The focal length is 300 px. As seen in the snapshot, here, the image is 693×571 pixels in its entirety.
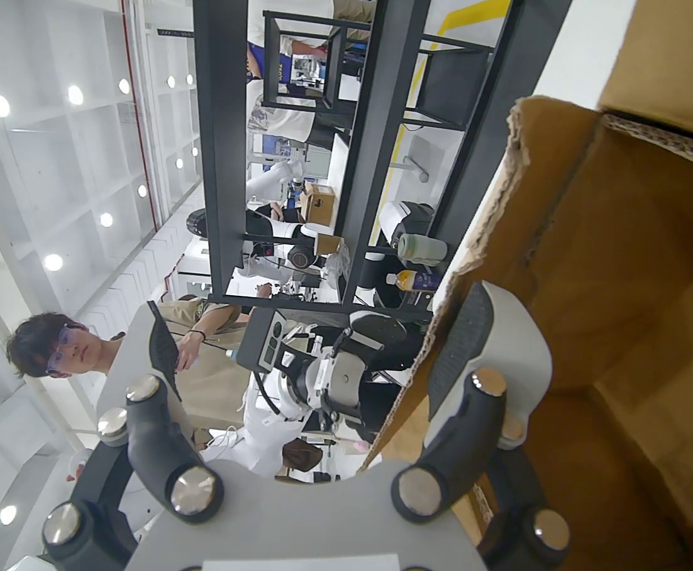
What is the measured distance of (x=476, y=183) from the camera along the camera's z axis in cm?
84.9

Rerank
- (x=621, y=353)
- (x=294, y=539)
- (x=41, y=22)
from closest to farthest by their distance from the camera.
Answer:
(x=294, y=539) → (x=621, y=353) → (x=41, y=22)

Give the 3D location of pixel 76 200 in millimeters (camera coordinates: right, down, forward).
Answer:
(-3539, -1093, 3596)

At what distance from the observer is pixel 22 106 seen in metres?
2.715

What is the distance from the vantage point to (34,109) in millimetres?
2852

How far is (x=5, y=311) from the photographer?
2737 millimetres

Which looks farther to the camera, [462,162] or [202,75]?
[462,162]

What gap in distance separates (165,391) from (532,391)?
9.3 cm

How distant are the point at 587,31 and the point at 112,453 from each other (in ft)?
1.699

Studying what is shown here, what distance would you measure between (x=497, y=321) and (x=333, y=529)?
60 mm

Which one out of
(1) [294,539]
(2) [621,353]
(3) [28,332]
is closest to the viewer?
(1) [294,539]

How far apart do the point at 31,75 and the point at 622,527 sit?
5076 millimetres

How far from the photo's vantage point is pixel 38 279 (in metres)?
3.109

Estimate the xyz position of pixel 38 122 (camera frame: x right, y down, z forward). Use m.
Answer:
(-3.452, -1.808, 2.892)

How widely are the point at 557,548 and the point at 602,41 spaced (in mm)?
449

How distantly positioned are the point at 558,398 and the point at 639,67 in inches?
9.90

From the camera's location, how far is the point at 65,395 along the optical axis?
3.173 metres

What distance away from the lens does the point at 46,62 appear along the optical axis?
285.1 centimetres

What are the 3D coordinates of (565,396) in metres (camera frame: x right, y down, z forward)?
(0.189, 0.097, 0.276)

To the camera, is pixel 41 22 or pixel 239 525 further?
pixel 41 22

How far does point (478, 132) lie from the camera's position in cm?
85.3

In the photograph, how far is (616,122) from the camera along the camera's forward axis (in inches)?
5.08

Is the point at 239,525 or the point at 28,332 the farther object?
the point at 28,332
